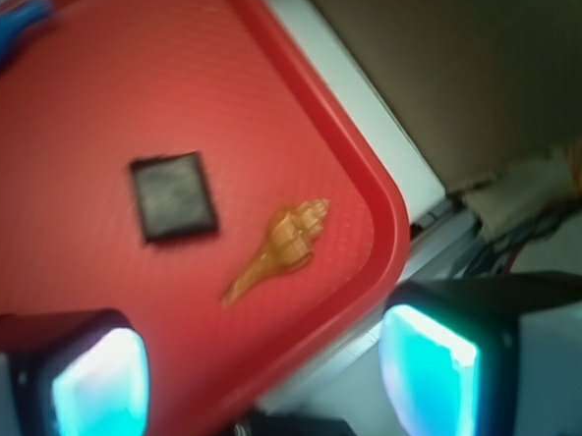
Which of the two, the spot at [547, 225] or the spot at [254, 402], is further from the camera? Answer in JSON. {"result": "spot at [547, 225]"}
